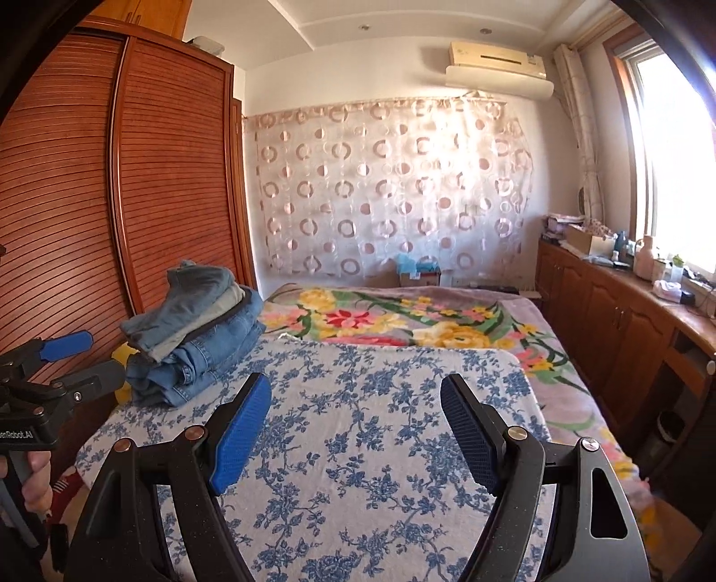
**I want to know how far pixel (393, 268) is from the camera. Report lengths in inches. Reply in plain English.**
Pixel (393, 268) appears at a camera distance of 85.2 in.

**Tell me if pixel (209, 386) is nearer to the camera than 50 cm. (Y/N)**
Y

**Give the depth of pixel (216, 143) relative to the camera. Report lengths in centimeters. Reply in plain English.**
Measured from the camera, pixel (216, 143) is 105.0 cm away.

